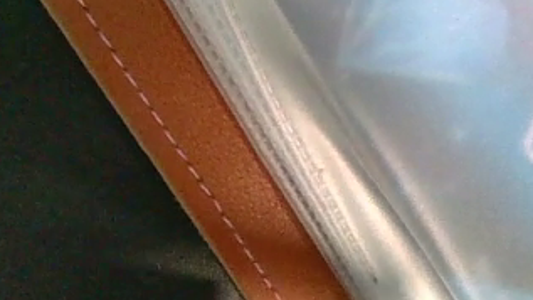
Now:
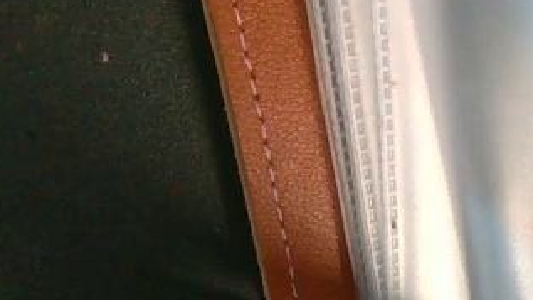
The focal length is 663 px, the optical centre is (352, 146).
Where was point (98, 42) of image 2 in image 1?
moved
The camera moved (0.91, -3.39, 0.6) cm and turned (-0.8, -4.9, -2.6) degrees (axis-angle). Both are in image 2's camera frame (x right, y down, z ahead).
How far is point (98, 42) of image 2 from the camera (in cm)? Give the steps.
Same point in image 1: it moved, so can't triangulate
Depth by eye ≈ 8.2 cm
